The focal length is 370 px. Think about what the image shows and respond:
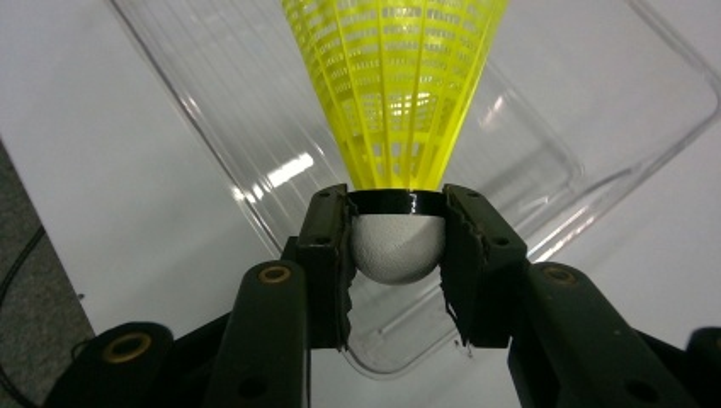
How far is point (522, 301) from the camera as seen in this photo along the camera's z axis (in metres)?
0.072

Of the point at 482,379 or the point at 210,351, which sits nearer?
the point at 210,351

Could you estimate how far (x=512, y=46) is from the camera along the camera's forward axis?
0.721 feet

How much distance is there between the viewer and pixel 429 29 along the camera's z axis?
75 millimetres

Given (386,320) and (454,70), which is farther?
(386,320)

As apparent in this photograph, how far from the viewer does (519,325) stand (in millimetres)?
73

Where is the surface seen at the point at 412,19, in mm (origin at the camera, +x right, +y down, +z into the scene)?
(10, -37, 74)

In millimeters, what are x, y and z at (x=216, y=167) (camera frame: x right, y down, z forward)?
(-72, -19, 186)

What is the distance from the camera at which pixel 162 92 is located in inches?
7.65

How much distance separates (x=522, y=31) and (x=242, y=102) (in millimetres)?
172

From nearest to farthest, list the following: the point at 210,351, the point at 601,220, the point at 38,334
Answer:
the point at 210,351 → the point at 601,220 → the point at 38,334

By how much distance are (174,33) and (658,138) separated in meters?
0.282

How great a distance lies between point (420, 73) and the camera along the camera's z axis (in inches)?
3.03

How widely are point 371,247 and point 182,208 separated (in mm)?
126

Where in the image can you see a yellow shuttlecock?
(395,128)

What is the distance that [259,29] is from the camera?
0.211 meters

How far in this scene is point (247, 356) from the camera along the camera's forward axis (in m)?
0.052

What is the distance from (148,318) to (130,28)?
0.157 metres
